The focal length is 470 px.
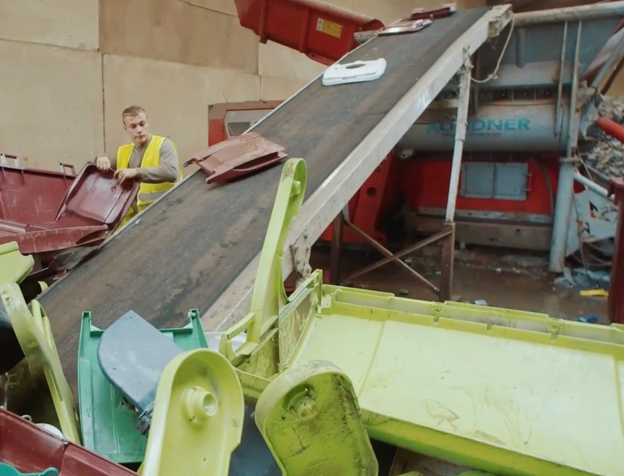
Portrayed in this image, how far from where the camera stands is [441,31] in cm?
378

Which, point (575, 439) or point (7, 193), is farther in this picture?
point (7, 193)

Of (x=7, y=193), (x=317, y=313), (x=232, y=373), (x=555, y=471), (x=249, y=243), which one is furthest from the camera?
(x=7, y=193)

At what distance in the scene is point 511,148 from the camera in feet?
14.7

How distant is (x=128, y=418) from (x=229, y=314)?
0.52 m

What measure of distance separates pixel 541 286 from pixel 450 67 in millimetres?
2352

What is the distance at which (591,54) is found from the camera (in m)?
3.85

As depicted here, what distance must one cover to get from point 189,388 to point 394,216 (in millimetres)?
4846

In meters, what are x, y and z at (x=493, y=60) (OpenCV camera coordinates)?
(1.66, -1.62, 4.26)

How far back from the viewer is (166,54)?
5902 mm

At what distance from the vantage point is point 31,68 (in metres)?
4.67

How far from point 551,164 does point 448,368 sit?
3915 millimetres

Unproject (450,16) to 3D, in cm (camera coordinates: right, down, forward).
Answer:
(122, -194, 410)

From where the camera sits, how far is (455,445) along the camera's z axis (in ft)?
3.74

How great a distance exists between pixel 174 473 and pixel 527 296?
405 centimetres

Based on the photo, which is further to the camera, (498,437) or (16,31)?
(16,31)

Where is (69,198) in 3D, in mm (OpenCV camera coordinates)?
(-1380, -227, 2719)

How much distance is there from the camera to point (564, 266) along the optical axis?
4.52 metres

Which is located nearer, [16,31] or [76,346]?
[76,346]

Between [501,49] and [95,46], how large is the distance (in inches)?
163

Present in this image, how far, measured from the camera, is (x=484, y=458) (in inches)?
43.9

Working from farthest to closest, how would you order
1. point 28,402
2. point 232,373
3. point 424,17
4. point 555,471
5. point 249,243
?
point 424,17, point 249,243, point 28,402, point 555,471, point 232,373

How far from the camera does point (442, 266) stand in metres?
3.42
